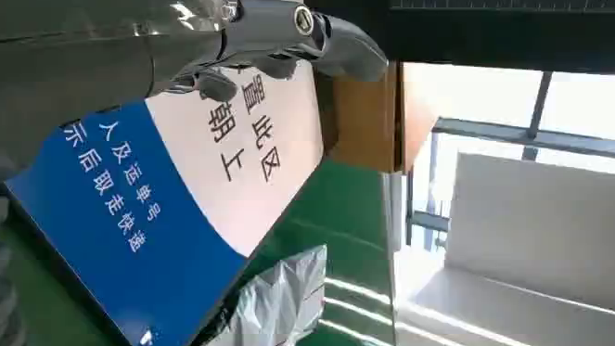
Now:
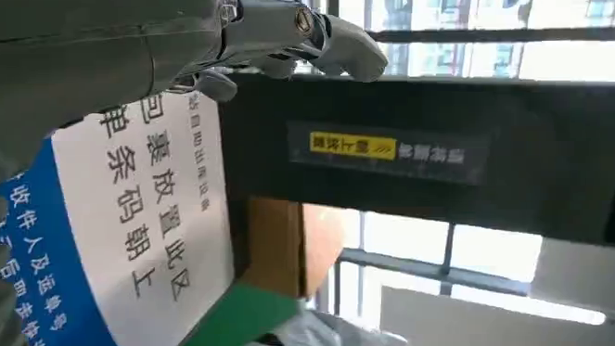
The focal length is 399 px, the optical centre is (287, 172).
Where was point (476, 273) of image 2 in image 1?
[567, 135]
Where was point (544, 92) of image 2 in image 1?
out of view
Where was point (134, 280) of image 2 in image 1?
[224, 162]
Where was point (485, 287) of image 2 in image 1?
[578, 149]
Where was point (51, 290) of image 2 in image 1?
[139, 180]
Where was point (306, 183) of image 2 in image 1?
[414, 36]
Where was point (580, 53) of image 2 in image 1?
out of view
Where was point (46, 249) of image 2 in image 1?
[126, 137]
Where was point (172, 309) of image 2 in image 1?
[265, 189]
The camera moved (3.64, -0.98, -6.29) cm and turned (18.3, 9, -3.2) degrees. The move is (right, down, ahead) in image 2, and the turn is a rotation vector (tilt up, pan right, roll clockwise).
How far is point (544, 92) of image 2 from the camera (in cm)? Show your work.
In image 1: out of view, so can't triangulate
Depth: about 33.1 cm
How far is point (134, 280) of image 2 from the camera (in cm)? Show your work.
In image 1: (224, 162)
Lens distortion: small
With the camera's turn undone = (224, 162) rotated by (-18.3, -9, 3.2) degrees = (150, 290)
Shift in x = 150 - 134 = 16 px
Pixels from centre = 150 - 287 = -137 px
Depth = (focal length * move right - pixels from centre * move ahead) / shift = (399 * 3.64 - (-137) * (-6.29)) / 16 = (1452.36 - 861.73) / 16 = 590.63 / 16 = 36.9 cm
